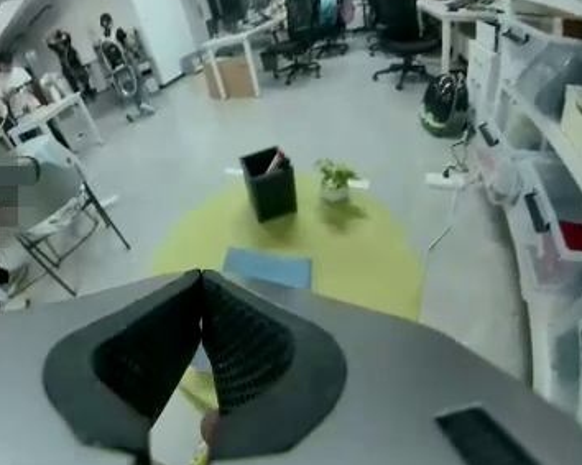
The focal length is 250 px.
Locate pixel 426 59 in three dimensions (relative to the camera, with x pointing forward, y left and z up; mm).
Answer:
(2650, -1865, 1944)

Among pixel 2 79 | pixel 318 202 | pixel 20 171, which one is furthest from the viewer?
pixel 2 79

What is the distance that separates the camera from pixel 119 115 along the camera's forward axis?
2.980m

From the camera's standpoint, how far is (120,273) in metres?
1.233

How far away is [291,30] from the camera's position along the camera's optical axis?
240.1cm

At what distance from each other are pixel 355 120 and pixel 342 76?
3.722ft

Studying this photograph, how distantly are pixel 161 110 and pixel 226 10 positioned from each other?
163.8cm

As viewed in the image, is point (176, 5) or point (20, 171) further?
point (176, 5)

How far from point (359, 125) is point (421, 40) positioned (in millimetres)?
1257

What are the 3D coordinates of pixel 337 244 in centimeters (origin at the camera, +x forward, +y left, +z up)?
(49.1, -8.6, -2.2)

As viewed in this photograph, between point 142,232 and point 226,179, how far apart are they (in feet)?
2.250

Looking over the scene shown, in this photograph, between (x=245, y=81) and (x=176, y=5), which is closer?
(x=245, y=81)

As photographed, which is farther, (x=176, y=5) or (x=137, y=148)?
(x=176, y=5)

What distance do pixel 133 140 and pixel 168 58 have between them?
2.434 meters

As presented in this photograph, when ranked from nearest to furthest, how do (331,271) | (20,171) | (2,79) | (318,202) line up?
(20,171) → (331,271) → (318,202) → (2,79)

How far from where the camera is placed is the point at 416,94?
2.128 metres

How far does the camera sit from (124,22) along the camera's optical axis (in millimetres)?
2483

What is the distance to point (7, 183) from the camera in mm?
104

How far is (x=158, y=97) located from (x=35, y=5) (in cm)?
343.8

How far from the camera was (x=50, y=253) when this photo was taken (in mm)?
1275

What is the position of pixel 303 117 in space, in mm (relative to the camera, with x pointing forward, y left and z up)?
(2144, -155, 1015)

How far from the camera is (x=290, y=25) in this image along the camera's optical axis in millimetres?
2396

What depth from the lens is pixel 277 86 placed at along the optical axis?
2.733 metres
